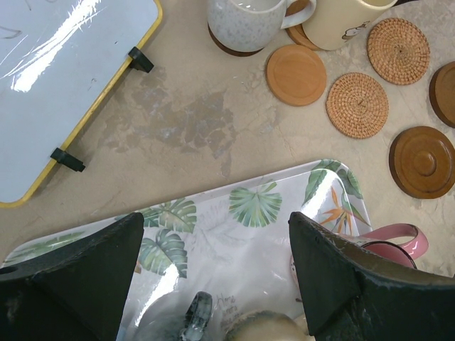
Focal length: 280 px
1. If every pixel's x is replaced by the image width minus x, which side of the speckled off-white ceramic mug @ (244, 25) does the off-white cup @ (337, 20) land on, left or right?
Left.
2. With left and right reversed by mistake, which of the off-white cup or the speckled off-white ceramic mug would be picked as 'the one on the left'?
The off-white cup.
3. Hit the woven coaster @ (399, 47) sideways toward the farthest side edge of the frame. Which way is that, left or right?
Left.
